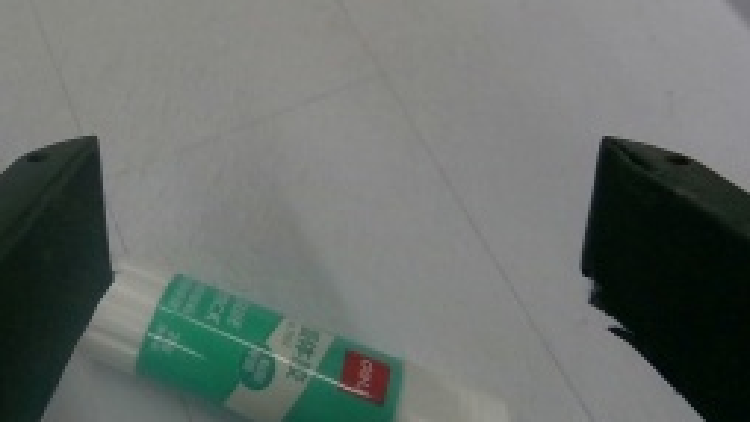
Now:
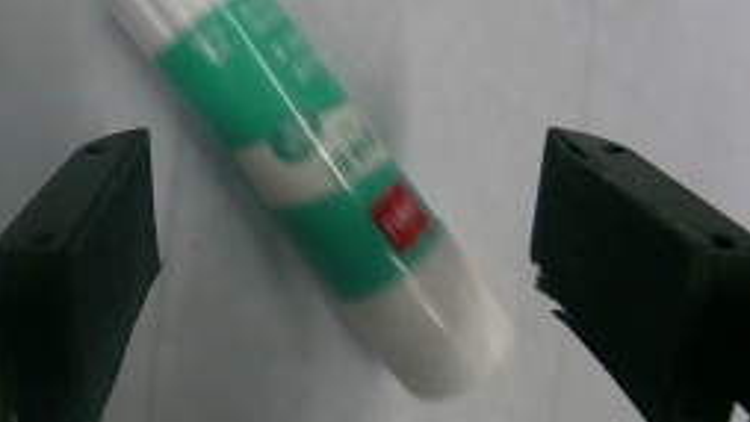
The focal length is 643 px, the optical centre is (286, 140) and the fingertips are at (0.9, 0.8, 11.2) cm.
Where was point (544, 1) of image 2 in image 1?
[386, 159]
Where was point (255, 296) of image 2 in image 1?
out of view
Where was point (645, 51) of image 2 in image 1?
[477, 146]
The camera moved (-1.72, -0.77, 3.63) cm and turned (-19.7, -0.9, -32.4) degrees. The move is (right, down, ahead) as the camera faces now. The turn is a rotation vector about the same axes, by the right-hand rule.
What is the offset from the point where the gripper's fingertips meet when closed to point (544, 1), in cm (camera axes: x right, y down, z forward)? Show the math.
Same point in image 1: (386, 159)
Lens distortion: small
Corrected for the turn = (386, 159) rotated by (19.7, 0.9, 32.4) degrees = (436, 0)
Parallax in x = 436 - 544 = -108 px
Pixels from centre = 436 - 286 = 150 px
Depth = (focal length · move right - pixels from centre · move ahead) / parallax = (643 · (-1.72) - 150 · 3.63) / (-108) = (-1105.96 - 544.5) / (-108) = -1650.46 / (-108) = 15.3 cm
Right of the camera = (x - centre x) · depth / focal length = (544 - 286) · 15.3 / 643 = 6.1 cm
Down from the camera = (y - centre y) · depth / focal length = (1 - 140) · 15.3 / 643 = -3.3 cm
Offset = (right, down, depth) - fingertips = (6.1, -3.3, 15.3) - (0.9, 0.8, 11.2) = (5.2, -4.1, 4.1) cm
Between the fingers? no
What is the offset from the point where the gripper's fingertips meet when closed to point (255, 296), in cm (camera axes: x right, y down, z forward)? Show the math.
Same point in image 1: out of view, so can't triangulate
Estimated depth ≈ 13.5 cm
Right of the camera = (x - centre x) · depth / focal length = (255 - 286) · 13.5 / 643 = -0.7 cm
Down from the camera = (y - centre y) · depth / focal length = (296 - 140) · 13.5 / 643 = 3.3 cm
Offset = (right, down, depth) - fingertips = (-0.7, 3.3, 13.5) - (0.9, 0.8, 11.2) = (-1.6, 2.5, 2.3) cm
Between the fingers? no
